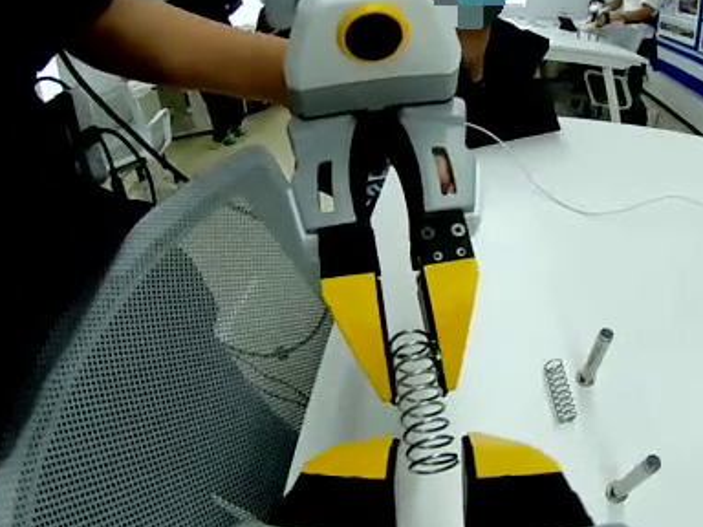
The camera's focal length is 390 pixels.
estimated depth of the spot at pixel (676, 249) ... 34 centimeters.
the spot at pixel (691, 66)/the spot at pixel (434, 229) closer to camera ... The spot at pixel (434, 229).
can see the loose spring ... Yes.
